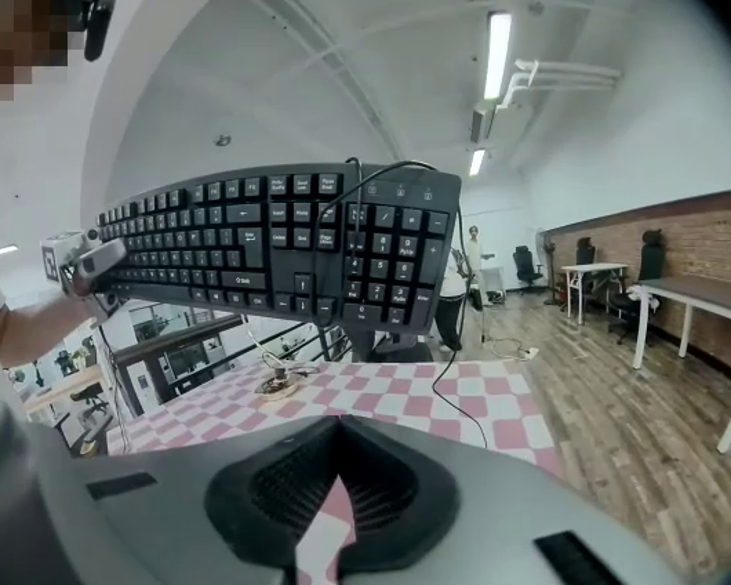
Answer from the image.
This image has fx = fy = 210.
Is the spot at (468, 209) nearer the camera than the spot at (170, 391), or is it the reverse?
The nearer one is the spot at (170, 391).
What's the range from the camera to the spot at (511, 249)?
The depth is 5.02 meters.
For the spot at (287, 393) and the spot at (517, 242), which is farther from the camera?
The more distant is the spot at (517, 242).
Report the depth difference of the spot at (476, 193) with respect to the spot at (506, 342).
I'd say 2.75 meters.
What distance separates the spot at (511, 249) from the spot at (170, 391)?
roughly 6.67 meters
